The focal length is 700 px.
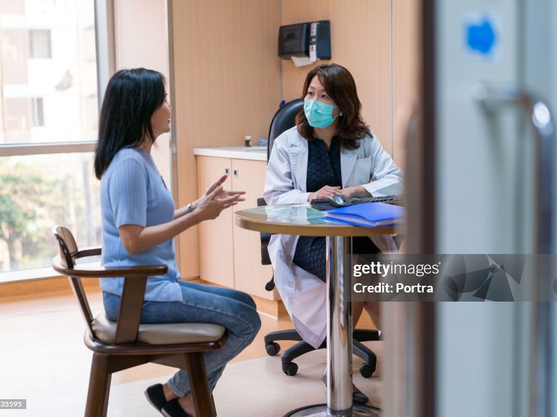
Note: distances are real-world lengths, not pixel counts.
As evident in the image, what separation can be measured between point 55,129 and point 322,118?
7.83ft

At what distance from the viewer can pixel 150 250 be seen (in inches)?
79.8

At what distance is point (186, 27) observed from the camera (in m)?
4.14

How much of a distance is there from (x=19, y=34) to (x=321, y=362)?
2.76 meters

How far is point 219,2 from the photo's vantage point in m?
4.24

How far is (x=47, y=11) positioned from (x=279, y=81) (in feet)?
4.93

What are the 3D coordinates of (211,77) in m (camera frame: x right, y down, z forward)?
(-0.41, -0.80, 4.26)

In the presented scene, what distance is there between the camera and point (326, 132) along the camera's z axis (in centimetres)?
274

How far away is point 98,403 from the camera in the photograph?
1956 mm

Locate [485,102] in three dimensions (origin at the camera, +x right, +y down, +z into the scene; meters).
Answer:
(0.14, -0.07, 0.47)

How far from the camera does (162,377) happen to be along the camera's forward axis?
2845 mm

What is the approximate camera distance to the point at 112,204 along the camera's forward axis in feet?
6.44

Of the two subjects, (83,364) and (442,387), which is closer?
(442,387)

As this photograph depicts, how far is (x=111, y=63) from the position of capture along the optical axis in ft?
14.8

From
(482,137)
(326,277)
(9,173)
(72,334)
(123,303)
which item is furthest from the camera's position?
(9,173)

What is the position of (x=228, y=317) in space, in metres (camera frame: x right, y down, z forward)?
(-0.15, 0.32, 2.04)

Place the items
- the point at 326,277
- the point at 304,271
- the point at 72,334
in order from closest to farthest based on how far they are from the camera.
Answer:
the point at 326,277 < the point at 304,271 < the point at 72,334

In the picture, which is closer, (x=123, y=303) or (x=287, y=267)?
(x=123, y=303)

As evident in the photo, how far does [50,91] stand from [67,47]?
0.30m

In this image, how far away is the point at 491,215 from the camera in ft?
1.57

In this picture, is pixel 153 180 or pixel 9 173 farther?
pixel 9 173

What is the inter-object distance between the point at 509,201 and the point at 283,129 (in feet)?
7.97

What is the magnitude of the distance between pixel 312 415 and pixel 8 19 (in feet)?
10.3
